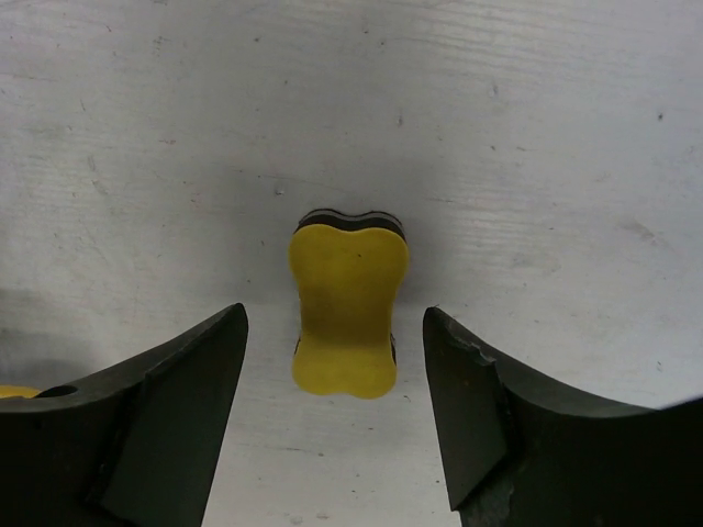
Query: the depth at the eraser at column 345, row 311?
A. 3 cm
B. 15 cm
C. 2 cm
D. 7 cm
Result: B. 15 cm
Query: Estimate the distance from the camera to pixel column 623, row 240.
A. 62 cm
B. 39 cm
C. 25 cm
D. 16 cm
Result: D. 16 cm
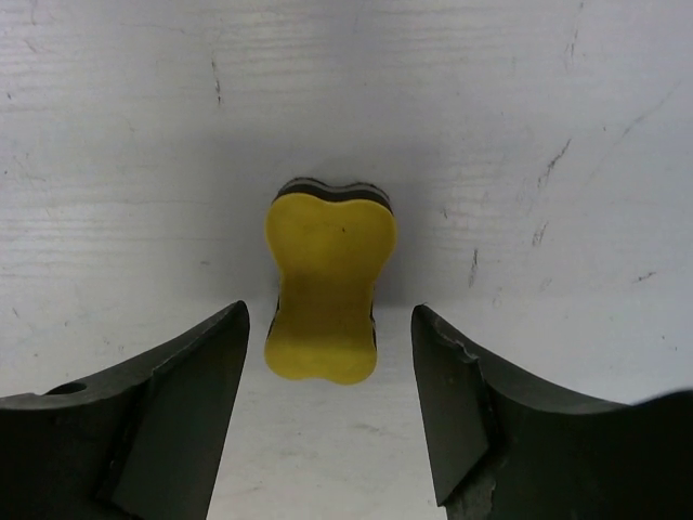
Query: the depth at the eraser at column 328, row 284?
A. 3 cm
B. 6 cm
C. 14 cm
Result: C. 14 cm
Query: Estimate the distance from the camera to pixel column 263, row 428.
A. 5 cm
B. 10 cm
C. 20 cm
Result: C. 20 cm
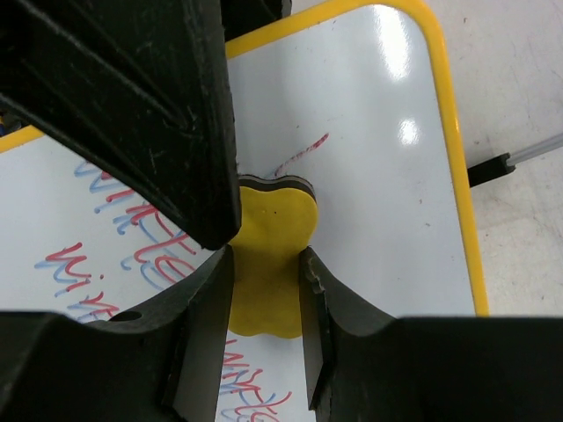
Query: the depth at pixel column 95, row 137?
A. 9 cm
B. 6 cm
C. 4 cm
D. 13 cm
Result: A. 9 cm
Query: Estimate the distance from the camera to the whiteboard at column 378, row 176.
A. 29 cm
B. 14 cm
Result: B. 14 cm
